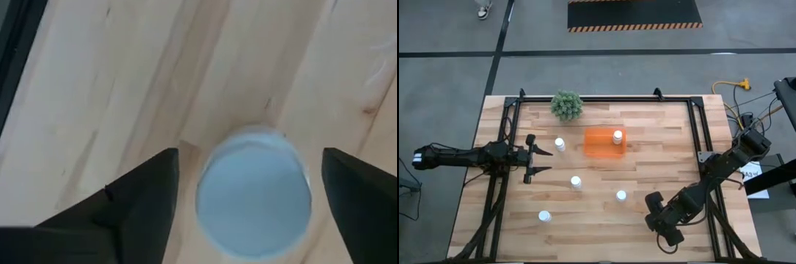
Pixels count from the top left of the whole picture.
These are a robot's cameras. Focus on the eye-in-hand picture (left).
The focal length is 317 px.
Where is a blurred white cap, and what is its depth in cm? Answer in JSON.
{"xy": [253, 204], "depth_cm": 10.0}
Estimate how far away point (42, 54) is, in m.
0.183
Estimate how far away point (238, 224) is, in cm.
10.1
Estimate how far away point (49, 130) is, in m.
0.183
